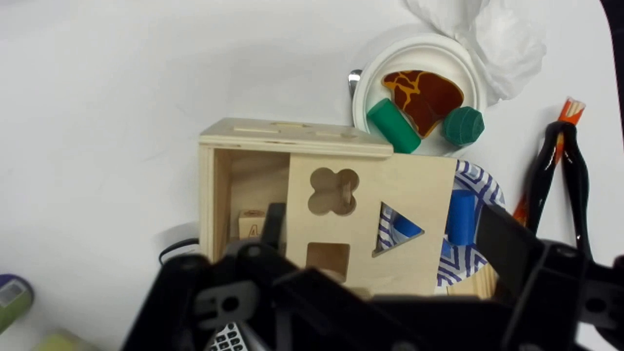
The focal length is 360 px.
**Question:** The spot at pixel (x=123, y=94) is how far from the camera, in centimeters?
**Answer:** 35.7 cm

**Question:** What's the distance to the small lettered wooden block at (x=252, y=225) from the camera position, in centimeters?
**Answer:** 36.4 cm

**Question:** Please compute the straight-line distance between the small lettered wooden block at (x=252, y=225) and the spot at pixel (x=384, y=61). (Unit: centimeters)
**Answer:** 22.2 cm

